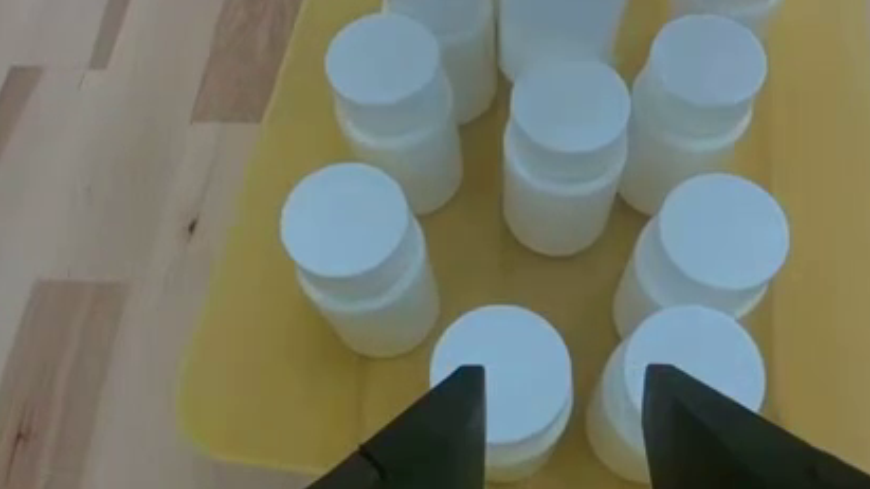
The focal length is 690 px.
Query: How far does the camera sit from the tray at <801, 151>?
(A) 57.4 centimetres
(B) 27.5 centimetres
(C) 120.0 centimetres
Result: B
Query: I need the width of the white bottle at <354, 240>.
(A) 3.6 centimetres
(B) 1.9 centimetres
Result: A
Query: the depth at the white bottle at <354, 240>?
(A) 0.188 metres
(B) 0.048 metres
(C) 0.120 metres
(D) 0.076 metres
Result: A
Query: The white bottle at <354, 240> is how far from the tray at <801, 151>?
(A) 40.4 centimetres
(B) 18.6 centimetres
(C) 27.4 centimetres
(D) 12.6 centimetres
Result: B
